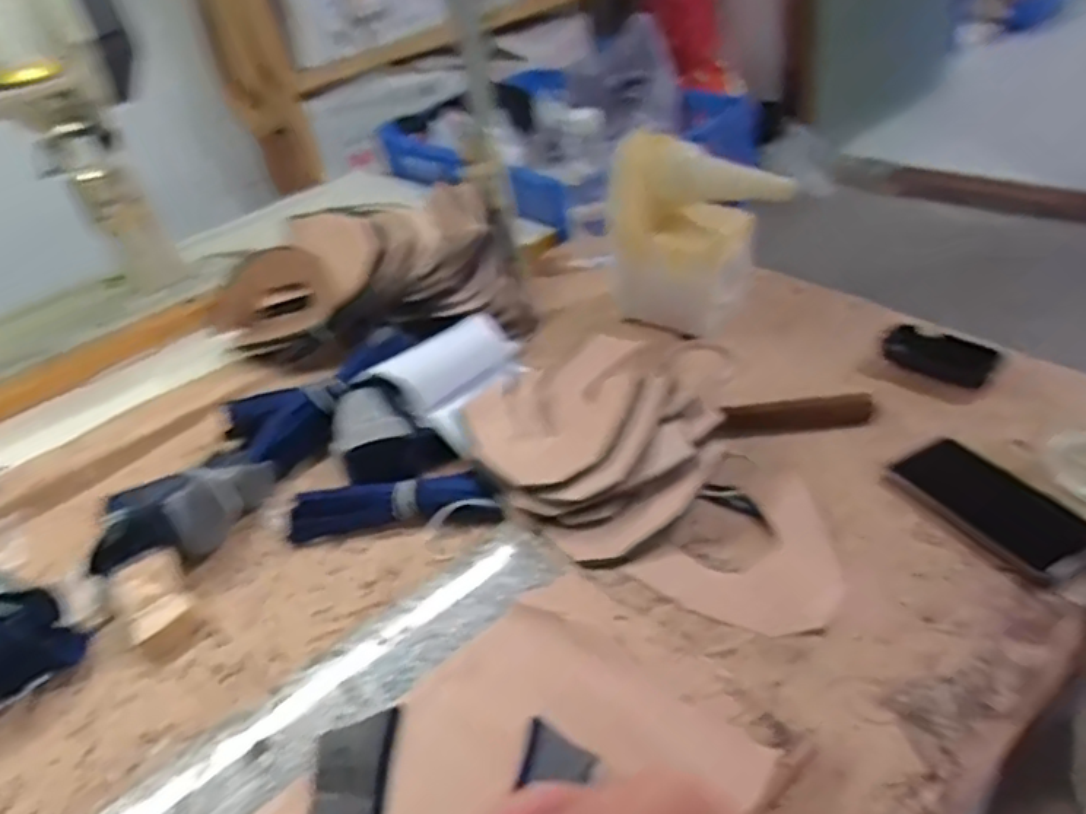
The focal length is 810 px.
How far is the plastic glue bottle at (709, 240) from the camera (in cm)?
90.4
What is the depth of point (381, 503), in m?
0.720
